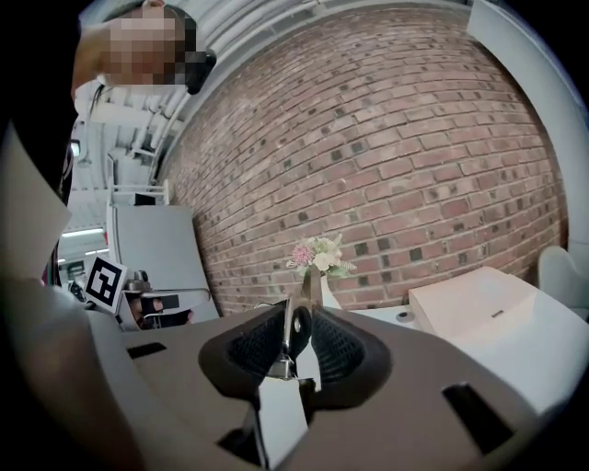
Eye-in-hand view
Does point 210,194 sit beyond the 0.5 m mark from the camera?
Yes.
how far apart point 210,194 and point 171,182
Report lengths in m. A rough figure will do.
About 1.01 m.
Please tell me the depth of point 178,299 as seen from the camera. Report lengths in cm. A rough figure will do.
About 16 cm.
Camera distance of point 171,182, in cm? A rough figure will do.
About 124 cm.
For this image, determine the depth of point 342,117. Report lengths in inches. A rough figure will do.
About 17 in.
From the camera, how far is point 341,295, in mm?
About 519 mm.
